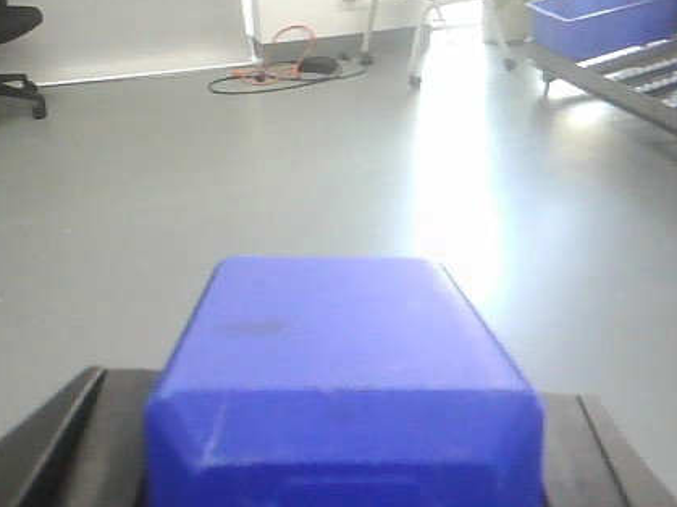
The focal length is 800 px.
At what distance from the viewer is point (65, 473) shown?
0.297 ft

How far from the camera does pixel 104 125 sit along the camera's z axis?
3355 millimetres

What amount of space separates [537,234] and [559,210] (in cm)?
18.1

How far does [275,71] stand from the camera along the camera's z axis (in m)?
3.929

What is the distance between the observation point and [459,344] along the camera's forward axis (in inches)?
3.80

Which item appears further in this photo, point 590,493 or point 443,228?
point 443,228

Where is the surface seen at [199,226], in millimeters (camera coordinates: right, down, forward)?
(-422, -81, 2436)

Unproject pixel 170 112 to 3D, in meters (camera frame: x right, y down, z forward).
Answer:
(-0.719, -0.605, 3.443)

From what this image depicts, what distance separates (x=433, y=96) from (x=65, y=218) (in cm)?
165.0

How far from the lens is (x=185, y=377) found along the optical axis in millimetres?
89

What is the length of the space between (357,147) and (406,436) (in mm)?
2902

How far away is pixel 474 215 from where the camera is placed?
7.835ft

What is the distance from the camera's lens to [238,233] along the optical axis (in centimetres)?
237.4

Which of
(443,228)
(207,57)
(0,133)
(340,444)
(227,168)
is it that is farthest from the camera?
(207,57)

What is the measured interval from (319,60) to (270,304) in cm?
396.6

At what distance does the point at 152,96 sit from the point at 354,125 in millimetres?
1062

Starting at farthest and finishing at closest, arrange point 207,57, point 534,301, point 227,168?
1. point 207,57
2. point 227,168
3. point 534,301

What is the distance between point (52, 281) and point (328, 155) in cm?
112.4

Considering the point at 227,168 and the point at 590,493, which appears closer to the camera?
the point at 590,493

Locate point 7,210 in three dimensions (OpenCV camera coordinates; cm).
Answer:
(-108.0, -13.9, 262.1)

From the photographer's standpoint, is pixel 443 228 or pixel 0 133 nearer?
pixel 443 228

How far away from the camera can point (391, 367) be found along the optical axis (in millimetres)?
91

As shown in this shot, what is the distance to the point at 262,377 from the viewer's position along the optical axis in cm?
8.9
